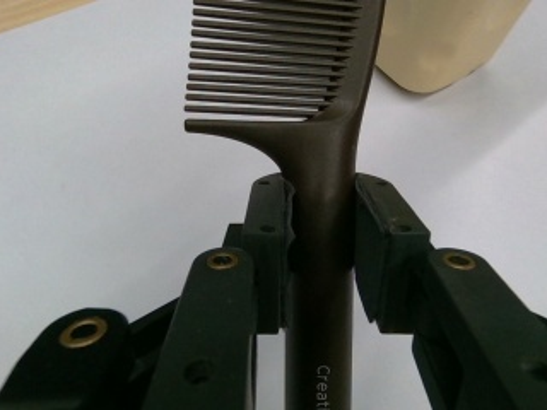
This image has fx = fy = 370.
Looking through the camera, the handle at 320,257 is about 3.7 inches away.
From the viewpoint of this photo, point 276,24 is 3.6 inches away.
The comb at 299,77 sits 3.8 inches from the camera.
